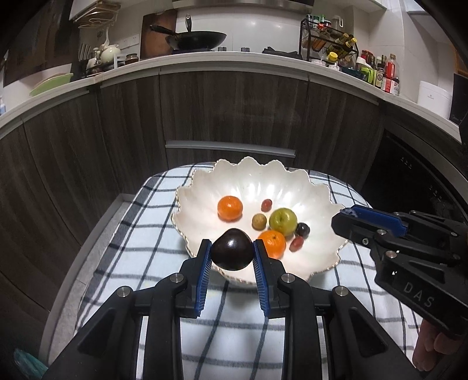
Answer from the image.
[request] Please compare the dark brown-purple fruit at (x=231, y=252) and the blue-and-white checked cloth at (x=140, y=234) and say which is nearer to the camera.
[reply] the dark brown-purple fruit
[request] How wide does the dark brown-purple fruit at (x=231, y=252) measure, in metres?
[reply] 0.03 metres
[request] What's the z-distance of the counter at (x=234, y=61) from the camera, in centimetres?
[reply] 51 centimetres
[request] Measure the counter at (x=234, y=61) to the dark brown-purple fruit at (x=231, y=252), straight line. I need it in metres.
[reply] 0.67 metres
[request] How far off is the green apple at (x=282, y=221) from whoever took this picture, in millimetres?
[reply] 275 millimetres
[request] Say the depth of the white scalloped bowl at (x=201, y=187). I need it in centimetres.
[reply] 33 centimetres
